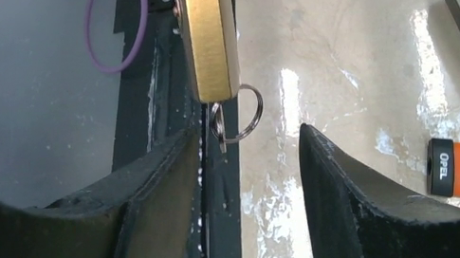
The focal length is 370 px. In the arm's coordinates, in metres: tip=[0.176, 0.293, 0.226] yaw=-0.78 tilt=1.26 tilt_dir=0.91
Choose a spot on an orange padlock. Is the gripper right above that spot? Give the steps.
Orange padlock: pixel (458, 166)
Going straight down, the gripper lands at: (246, 132)
Offset right in the picture ≈ 0.106 m
Offset up in the picture ≈ 0.008 m (measured parallel to the ground, though from here the point appears below the landing spot)
Picture right, in the arm's axes = (cos(yaw), sin(yaw)) = (cos(-0.78), sin(-0.78)) = (0.711, -0.703)
Picture up, in the arm's axes = (-sin(yaw), cos(yaw)) = (0.703, 0.711)
Move = offset right × picture right + offset up × picture up = 0.106 × (0.711, -0.703) + 0.008 × (0.703, 0.711) = (0.081, -0.069) m
Target = tip + move = (0.176, 0.293) + (0.081, -0.069) = (0.257, 0.224) m
Distance to move = √(0.081² + (-0.069)²) = 0.106 m
Lined up (within 0.02 m)? 0.106 ≥ 0.02, so no
